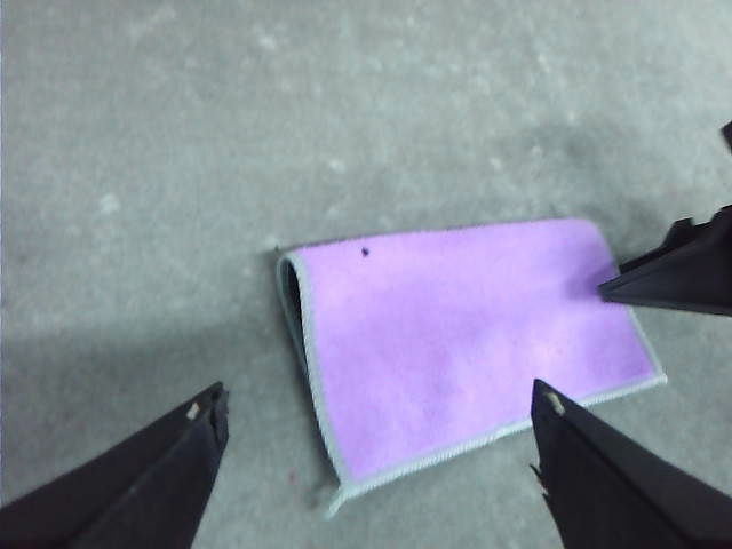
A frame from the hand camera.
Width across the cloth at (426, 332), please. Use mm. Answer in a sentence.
Measured across, the cloth at (426, 332) comes to 126 mm.
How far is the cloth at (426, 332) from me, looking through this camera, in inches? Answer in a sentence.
From the lens, the cloth at (426, 332) is about 11.5 in away.
